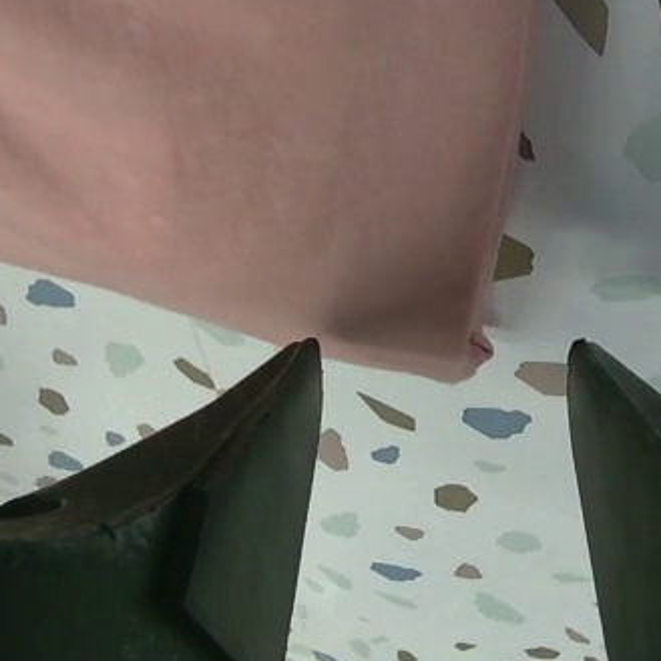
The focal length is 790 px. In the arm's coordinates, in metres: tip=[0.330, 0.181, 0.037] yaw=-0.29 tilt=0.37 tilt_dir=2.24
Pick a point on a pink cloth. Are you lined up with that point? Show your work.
Pink cloth: at (167, 37)
Where the gripper would land: (453, 333)
Error right in the image ≈ -0.048 m
Error up in the image ≈ 0.056 m
Image right, in the arm's axes = (cos(yaw), sin(yaw)) = (cos(-0.29), sin(-0.29)) = (0.958, -0.286)
Image up, in the arm's axes = (-sin(yaw), cos(yaw)) = (0.286, 0.958)
Move = error right × image right + error up × image up = -0.048 × (0.958, -0.286) + 0.056 × (0.286, 0.958) = (-0.030, 0.067) m
Target = tip + move = (0.330, 0.181) + (-0.030, 0.067) = (0.300, 0.248) m
Length of the move = √((-0.030)² + 0.067²) = 0.073 m
Lined up (within 0.02 m)? 0.073 ≥ 0.02, so no
